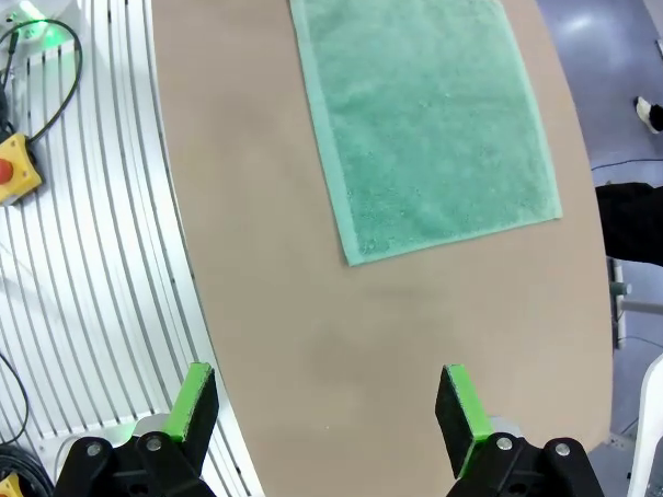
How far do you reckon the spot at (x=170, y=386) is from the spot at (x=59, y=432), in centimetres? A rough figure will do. The distance is about 21 centimetres.
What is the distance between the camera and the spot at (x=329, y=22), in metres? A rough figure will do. Approximately 0.43 metres.
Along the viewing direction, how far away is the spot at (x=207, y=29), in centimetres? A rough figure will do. Approximately 39 centimetres.
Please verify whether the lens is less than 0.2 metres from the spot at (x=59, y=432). No
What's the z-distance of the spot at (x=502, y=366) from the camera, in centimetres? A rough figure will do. About 48 centimetres.
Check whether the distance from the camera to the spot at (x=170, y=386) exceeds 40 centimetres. Yes
